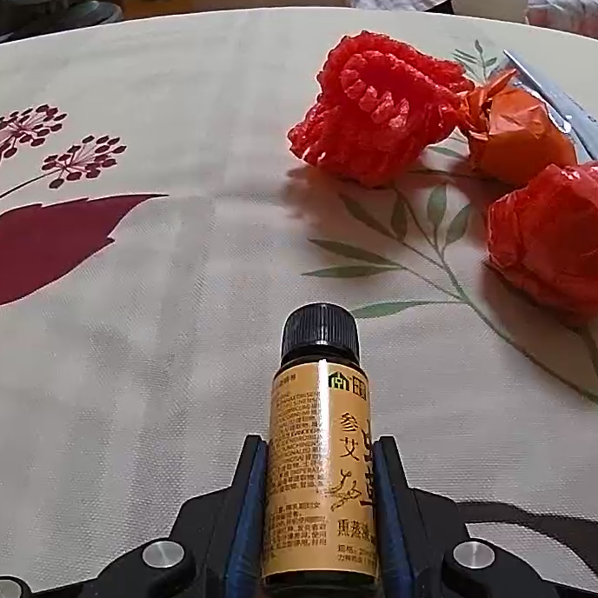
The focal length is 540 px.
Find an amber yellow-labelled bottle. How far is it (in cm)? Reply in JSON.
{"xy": [317, 535], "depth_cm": 9.4}
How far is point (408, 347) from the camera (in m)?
0.15
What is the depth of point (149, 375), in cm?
14.2
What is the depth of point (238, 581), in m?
0.07
